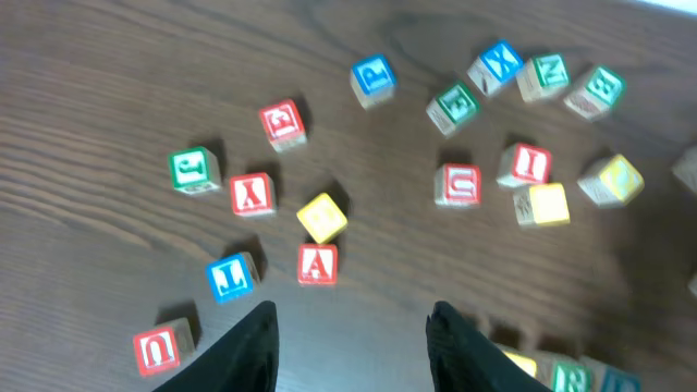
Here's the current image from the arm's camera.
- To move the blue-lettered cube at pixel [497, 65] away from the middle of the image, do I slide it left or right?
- right
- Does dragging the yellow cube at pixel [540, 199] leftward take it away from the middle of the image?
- no
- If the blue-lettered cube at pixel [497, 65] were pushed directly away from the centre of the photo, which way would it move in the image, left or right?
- right
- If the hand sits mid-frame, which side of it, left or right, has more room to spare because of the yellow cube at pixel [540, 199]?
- left
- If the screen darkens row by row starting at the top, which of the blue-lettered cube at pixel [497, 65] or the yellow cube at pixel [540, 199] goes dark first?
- the blue-lettered cube
